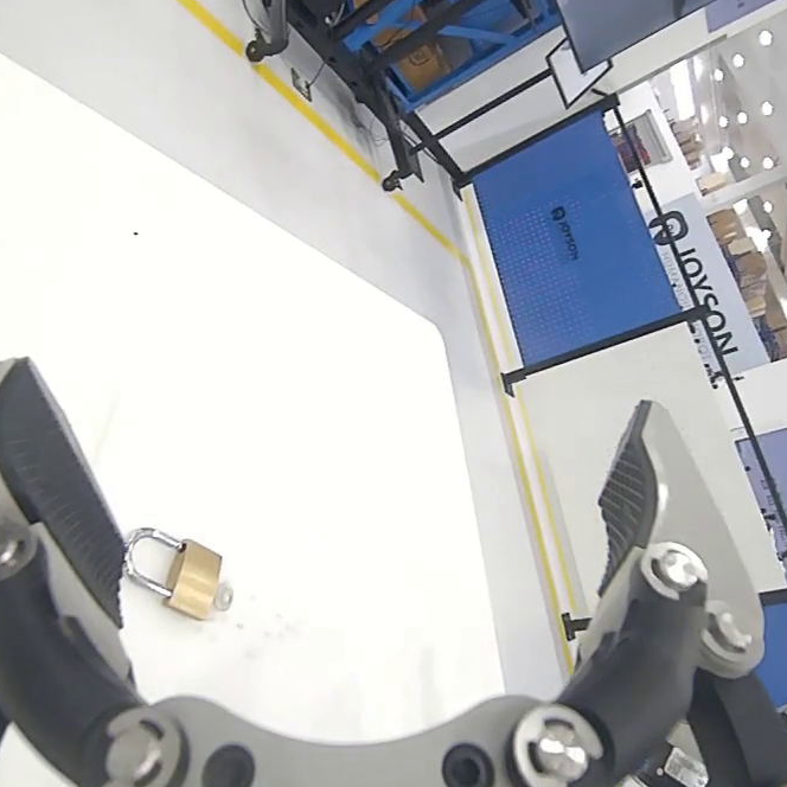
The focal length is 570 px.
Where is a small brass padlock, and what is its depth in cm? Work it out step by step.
Location: (198, 590)
Opposite edges: (165, 599), (193, 542)
Apparent span = sqrt((193 - 165)**2 + (599 - 542)**2) = 64 px
Actual span ~ 4.0 cm
Distance from the camera = focal length * actual span / apparent span = 570 * 4.0 / 64 = 35.6 cm
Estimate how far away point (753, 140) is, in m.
5.07
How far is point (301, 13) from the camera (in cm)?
227.9
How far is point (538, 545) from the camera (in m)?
3.02
